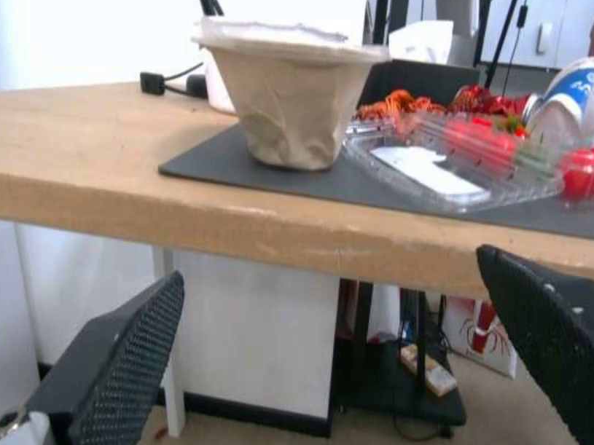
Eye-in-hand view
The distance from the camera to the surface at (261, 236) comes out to 7.5 inches.
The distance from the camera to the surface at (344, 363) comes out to 46.0 inches.
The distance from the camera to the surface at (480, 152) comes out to 11.9 inches.
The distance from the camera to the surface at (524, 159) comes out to 10.6 inches.
